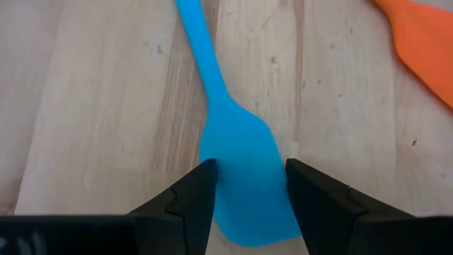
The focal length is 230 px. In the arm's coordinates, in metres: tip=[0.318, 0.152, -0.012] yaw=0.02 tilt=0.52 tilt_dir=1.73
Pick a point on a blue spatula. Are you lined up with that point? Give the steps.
Blue spatula: pixel (243, 159)
Spot straight below the gripper: (249, 167)
Offset right in the picture: about -0.003 m
Offset up in the picture: about 0.004 m
Picture right, in the arm's axes = (cos(yaw), sin(yaw)) = (cos(0.02), sin(0.02)) = (1.000, 0.020)
Picture up, in the arm's axes = (-sin(yaw), cos(yaw)) = (-0.020, 1.000)
Move = offset right * picture right + offset up * picture up = -0.003 * (1.000, 0.020) + 0.004 * (-0.020, 1.000) = (-0.003, 0.004) m
New position = tip + move = (0.318, 0.152) + (-0.003, 0.004) = (0.315, 0.156) m
Distance to move = sqrt((-0.003)^2 + 0.004^2) = 0.005 m
Lined up (within 0.02 m)? 0.005 < 0.02, so yes
